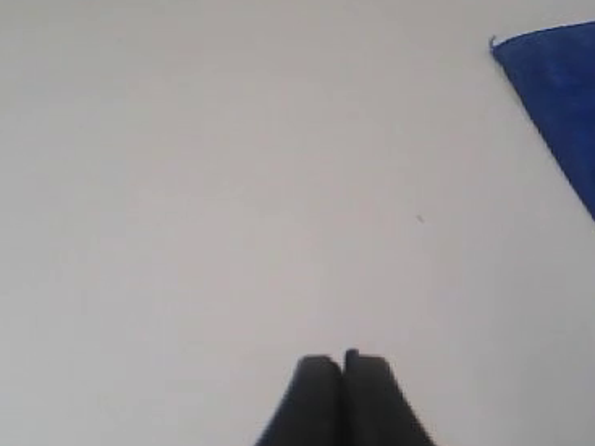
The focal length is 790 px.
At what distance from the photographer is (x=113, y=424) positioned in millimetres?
366

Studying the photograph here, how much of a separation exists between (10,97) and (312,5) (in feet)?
0.723

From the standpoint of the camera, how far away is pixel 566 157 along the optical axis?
45.0 centimetres

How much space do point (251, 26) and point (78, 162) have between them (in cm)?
16.7

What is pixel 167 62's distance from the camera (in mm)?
552

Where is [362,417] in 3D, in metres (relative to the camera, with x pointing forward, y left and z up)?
(0.095, -0.008, -0.023)

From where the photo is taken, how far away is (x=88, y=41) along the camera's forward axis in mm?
576

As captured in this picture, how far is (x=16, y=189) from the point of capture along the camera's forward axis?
47.5 cm

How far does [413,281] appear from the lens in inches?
15.96

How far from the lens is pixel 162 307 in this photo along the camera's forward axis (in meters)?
0.408

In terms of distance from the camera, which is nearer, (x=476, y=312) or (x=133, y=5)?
(x=476, y=312)

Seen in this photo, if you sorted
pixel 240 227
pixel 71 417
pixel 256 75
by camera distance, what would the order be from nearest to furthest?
pixel 71 417 < pixel 240 227 < pixel 256 75

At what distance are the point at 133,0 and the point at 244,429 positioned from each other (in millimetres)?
376

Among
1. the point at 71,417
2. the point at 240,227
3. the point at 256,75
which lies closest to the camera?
the point at 71,417

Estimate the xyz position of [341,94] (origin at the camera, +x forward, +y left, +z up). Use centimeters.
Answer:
(51.1, -2.9, 8.3)

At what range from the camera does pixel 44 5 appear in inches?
24.17

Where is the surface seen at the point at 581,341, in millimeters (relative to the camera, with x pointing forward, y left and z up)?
(373, -134, -56)

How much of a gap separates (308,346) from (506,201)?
0.142 metres

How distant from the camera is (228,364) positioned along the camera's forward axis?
38.1 centimetres

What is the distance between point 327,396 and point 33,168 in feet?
1.388

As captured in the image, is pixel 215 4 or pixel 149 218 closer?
pixel 149 218

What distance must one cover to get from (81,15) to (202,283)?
285 mm

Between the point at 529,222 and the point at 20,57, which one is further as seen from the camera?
the point at 20,57
